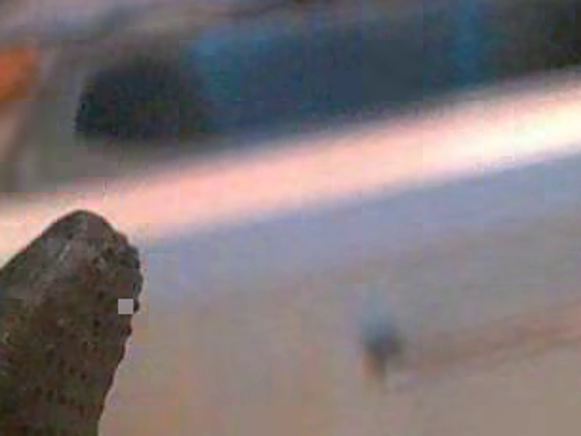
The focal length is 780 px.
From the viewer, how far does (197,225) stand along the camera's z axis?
1.095 ft

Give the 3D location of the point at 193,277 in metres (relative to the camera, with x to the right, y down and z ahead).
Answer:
(-0.043, 0.026, 0.344)

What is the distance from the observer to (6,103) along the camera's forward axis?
1.904 feet

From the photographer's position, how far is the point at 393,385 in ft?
1.305

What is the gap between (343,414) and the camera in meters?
0.401

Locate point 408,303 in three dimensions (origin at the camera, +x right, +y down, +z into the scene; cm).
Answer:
(5.6, 4.2, 37.3)

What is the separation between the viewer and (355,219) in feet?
1.126

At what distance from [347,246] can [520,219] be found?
0.084 meters

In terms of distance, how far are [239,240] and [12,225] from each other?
0.106m

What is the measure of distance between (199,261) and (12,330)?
0.269 m

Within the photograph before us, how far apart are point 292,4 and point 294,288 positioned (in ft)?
1.678

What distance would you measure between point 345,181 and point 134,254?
253 mm

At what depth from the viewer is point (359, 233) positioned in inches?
13.63

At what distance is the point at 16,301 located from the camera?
76 mm

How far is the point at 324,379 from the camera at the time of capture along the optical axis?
38.8cm

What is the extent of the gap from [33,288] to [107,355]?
18 mm

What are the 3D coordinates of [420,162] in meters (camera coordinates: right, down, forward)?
(0.060, -0.025, 0.359)

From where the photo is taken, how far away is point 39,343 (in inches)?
2.99
